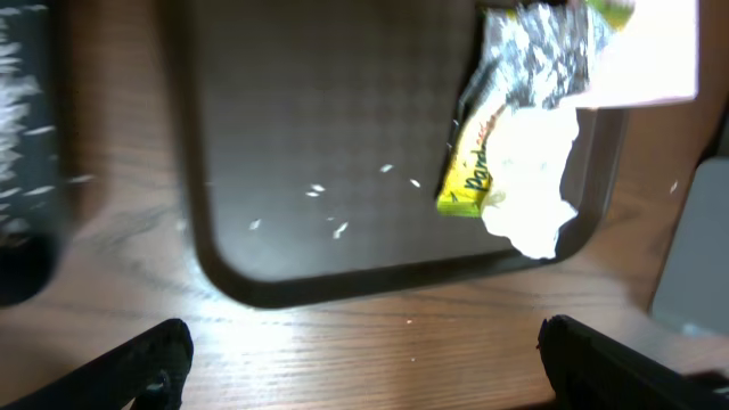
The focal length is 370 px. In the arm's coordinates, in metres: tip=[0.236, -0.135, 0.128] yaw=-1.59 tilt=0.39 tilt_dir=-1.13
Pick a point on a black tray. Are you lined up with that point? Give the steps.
Black tray: pixel (317, 81)
Going straight down, the gripper lands at: (285, 200)
Gap right in the image ≈ 0.020 m
Gap up in the image ≈ 0.066 m
Image right, in the arm's axes = (cos(yaw), sin(yaw)) = (cos(-1.59), sin(-1.59)) = (-0.019, -1.000)
Image up, in the arm's axes = (-sin(yaw), cos(yaw)) = (1.000, -0.019)
Move = gap right · image right + gap up · image up = 0.020 · (-0.019, -1.000) + 0.066 · (1.000, -0.019) = (0.066, -0.021) m
Goal = tip + move = (0.236, -0.135) + (0.066, -0.021) = (0.302, -0.156) m
Length of the move = √(0.066² + (-0.021)²) = 0.069 m
Lined up (within 0.02 m)? 0.069 ≥ 0.02, so no
